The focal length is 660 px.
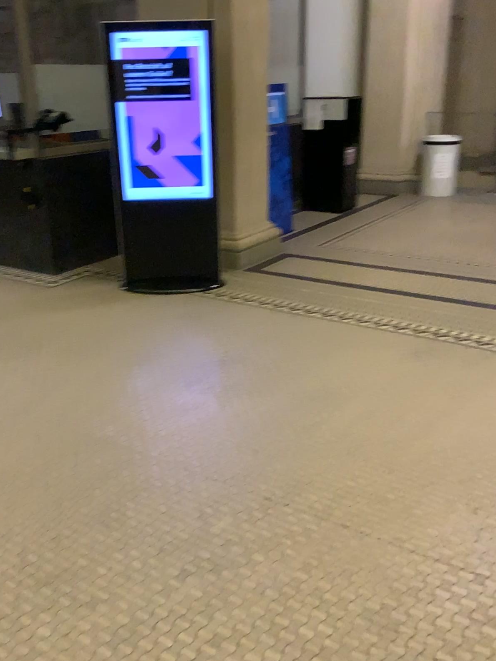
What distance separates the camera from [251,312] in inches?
176

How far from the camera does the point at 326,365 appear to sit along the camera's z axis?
362 centimetres

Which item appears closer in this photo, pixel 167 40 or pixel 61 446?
pixel 61 446

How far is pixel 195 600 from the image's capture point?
198 cm

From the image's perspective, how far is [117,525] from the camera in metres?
2.32

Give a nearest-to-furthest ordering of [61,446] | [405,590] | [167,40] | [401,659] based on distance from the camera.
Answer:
1. [401,659]
2. [405,590]
3. [61,446]
4. [167,40]

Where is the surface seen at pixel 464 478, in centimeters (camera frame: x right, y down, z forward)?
(84, 58, 261)

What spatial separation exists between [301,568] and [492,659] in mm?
594

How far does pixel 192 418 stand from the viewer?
306 cm

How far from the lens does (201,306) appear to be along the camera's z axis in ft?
15.1

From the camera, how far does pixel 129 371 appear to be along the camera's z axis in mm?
3578

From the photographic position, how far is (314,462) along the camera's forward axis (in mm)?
2710

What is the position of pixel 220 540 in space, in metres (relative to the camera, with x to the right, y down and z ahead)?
(-0.09, 0.71, 2.24)

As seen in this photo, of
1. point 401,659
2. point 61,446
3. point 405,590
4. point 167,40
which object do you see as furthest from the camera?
point 167,40

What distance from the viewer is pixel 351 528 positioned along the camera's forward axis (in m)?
2.31

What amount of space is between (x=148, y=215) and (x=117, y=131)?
63cm

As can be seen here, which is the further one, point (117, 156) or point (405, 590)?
point (117, 156)

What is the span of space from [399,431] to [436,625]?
1.13 meters

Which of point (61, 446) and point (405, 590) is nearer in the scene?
point (405, 590)

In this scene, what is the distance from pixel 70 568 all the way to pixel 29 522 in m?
0.32

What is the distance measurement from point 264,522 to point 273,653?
58cm

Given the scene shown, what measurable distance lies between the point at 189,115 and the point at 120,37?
676mm

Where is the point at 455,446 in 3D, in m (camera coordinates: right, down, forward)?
(0.88, 0.49, 2.83)
